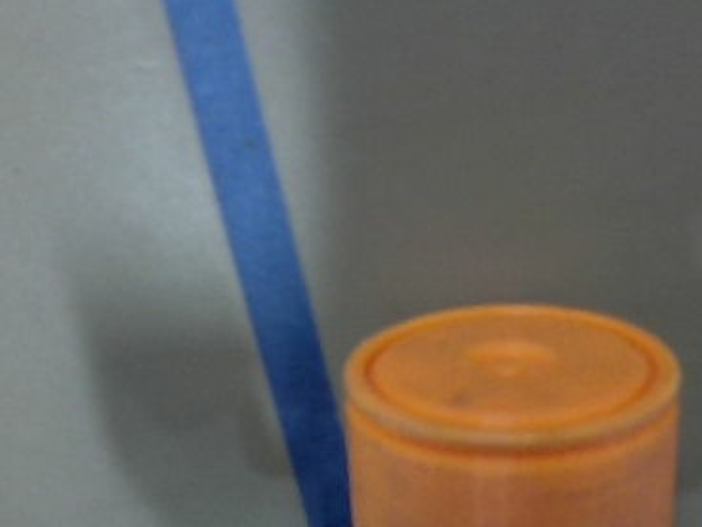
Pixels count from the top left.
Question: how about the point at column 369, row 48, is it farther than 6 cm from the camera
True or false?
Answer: True.

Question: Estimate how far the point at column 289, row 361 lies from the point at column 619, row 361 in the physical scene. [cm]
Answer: 5.4 cm.

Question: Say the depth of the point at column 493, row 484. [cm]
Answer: 10.4 cm.

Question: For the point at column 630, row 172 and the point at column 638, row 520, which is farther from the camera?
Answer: The point at column 630, row 172.

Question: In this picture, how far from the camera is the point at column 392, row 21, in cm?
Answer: 13.2 cm.

